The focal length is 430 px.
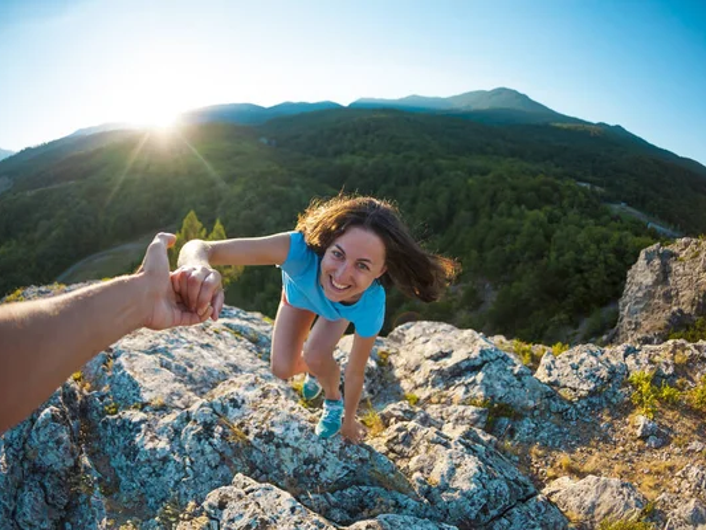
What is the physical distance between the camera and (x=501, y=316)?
2623 centimetres

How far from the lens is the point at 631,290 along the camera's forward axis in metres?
12.8

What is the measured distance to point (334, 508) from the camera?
3683 millimetres

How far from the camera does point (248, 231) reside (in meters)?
46.9

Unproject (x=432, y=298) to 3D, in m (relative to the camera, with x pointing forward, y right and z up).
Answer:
(4.72, 0.86, -0.36)

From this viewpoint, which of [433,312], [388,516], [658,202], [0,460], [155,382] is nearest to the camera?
[388,516]

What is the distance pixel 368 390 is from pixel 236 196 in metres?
52.5

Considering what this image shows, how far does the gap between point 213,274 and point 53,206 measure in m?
87.9

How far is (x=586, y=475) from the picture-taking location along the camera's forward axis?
4.84m

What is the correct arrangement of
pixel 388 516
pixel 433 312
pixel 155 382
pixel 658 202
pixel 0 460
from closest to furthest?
1. pixel 388 516
2. pixel 0 460
3. pixel 155 382
4. pixel 433 312
5. pixel 658 202

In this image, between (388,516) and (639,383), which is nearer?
(388,516)

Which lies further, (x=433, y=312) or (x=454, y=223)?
(x=454, y=223)

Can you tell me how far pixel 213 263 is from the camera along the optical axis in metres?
3.19

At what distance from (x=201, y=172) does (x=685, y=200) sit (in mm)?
76604

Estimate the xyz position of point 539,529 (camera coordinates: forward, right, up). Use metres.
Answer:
(3.82, 1.62, -2.30)

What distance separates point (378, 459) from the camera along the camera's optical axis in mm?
4279

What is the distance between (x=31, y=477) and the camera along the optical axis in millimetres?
4009

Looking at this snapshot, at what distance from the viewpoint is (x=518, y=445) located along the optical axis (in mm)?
5265

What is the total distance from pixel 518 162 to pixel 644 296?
6730 centimetres

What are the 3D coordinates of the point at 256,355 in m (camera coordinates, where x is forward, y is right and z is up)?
(7.41, -1.67, -1.56)

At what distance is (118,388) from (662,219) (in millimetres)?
57836

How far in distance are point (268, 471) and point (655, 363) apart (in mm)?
5533
